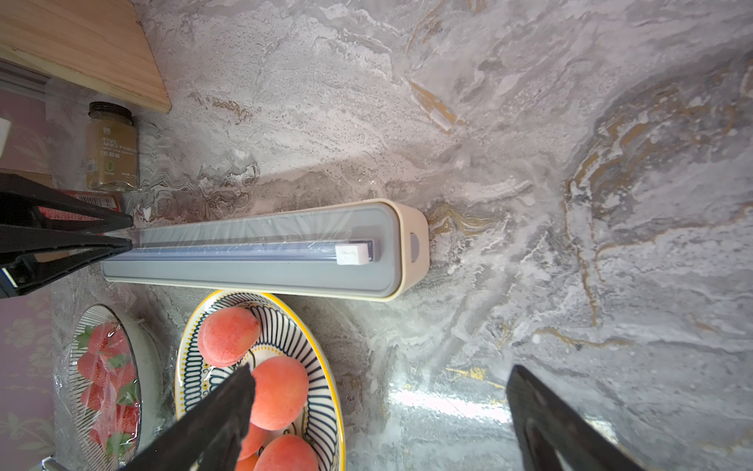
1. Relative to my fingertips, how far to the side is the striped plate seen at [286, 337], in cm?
8.4 to the left
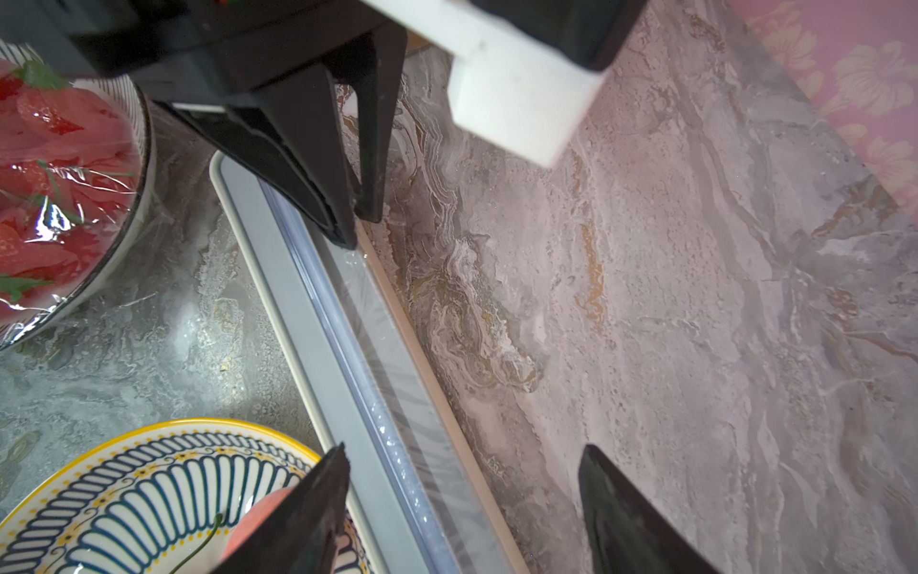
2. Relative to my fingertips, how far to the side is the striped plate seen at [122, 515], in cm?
18.1 to the left
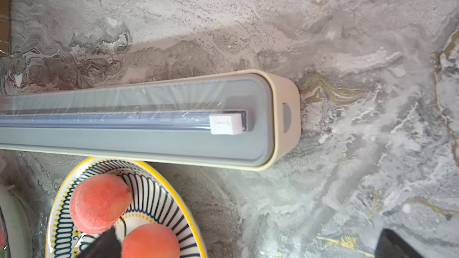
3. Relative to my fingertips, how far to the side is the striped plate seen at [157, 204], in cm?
8.1 to the left
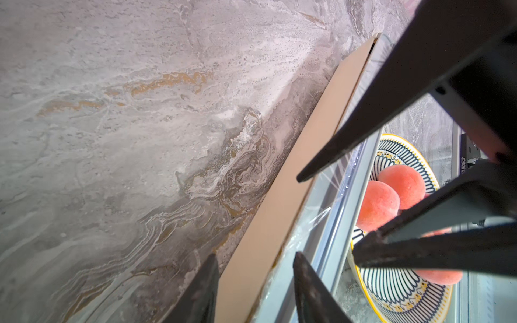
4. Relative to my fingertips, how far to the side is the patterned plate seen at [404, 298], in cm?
17.6 to the right
